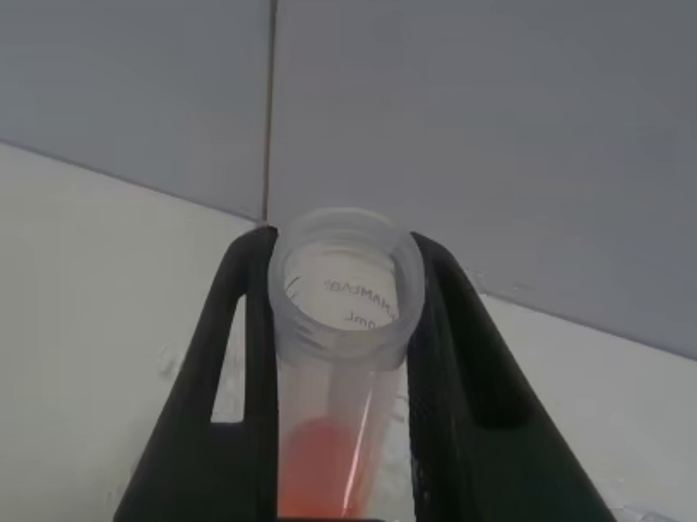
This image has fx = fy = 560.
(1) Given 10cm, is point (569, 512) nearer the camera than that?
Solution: yes
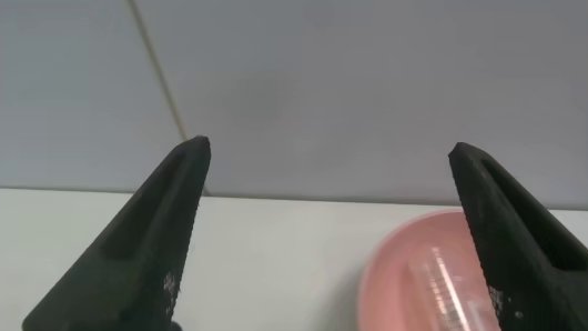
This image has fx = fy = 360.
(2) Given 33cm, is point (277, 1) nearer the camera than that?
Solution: yes
